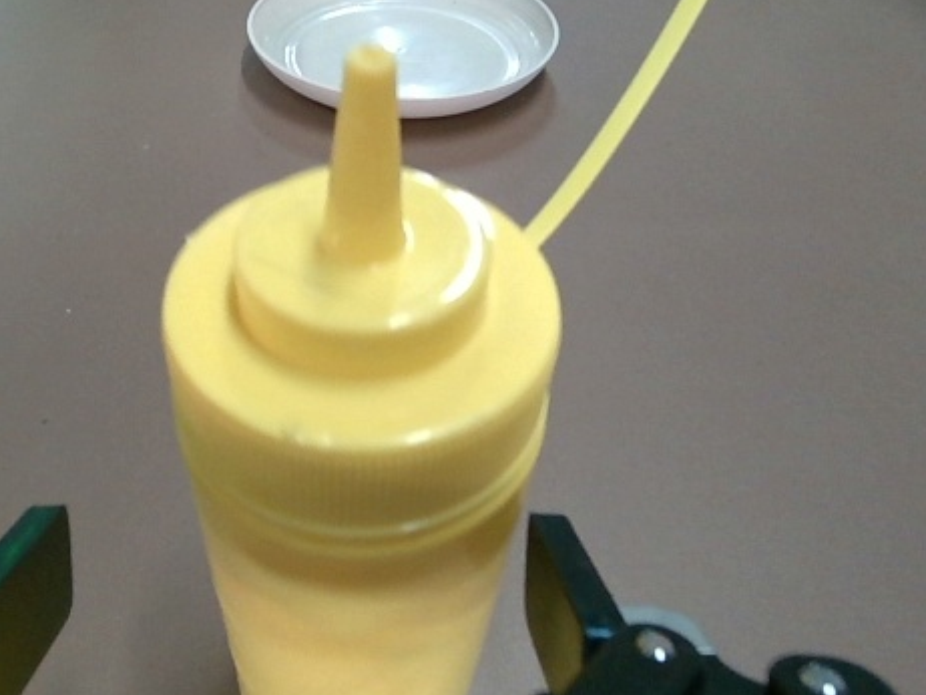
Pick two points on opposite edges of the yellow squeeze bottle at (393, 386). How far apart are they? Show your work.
True span ≈ 5.1 cm
Endpoints: (173, 386), (547, 386)
Span in pixels = 547 - 173 = 374 px
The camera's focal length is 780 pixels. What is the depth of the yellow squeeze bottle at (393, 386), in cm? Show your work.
Depth = focal length * true span / span in pixels = 780 * 5.1 / 374 = 10.6 cm
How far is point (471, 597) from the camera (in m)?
0.13
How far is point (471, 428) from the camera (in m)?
0.10
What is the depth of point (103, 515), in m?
0.27
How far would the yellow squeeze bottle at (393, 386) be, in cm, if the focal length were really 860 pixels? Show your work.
Depth = focal length * true span / span in pixels = 860 * 5.1 / 374 = 11.7 cm
